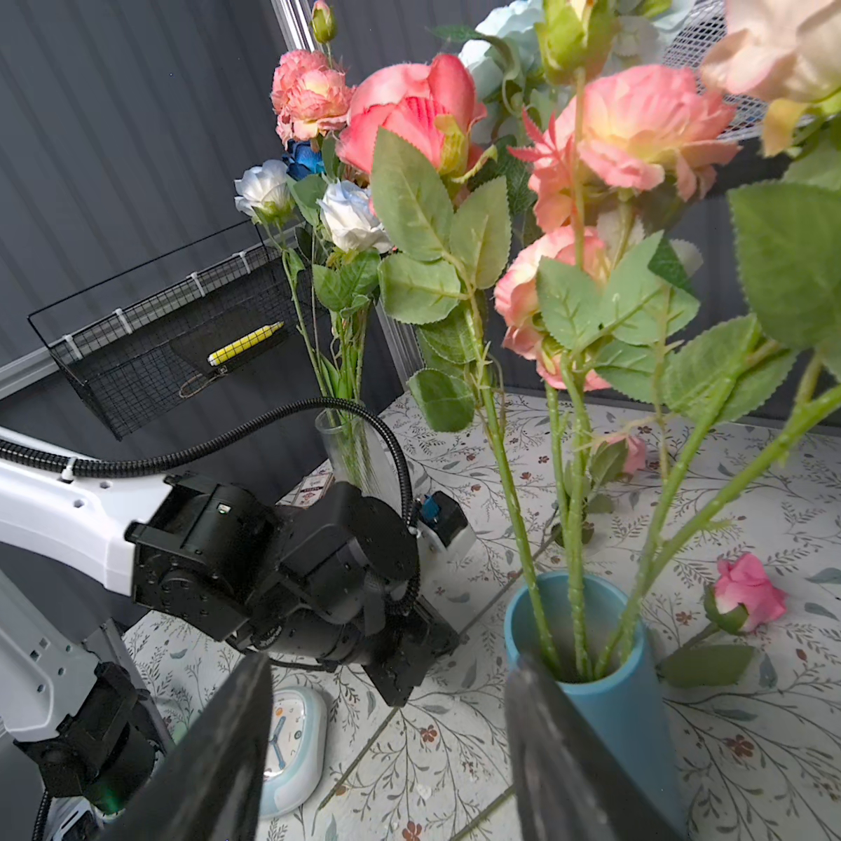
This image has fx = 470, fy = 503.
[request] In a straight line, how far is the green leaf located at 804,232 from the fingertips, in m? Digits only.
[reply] 0.145
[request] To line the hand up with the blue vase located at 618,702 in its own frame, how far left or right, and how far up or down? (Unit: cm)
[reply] right by 11.1 / down by 13.1
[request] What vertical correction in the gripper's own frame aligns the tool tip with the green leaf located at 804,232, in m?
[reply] up by 0.071
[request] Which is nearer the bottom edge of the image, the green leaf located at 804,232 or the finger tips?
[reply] the finger tips
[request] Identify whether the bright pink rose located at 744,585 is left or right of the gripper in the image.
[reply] right
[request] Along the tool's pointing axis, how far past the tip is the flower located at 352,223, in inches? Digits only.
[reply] 15.7
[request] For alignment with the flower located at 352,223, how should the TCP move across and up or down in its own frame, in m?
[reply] left by 0.030 / up by 0.036
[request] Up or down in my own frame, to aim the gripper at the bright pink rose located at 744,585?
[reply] down
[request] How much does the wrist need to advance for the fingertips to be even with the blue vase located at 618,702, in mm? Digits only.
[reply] 79
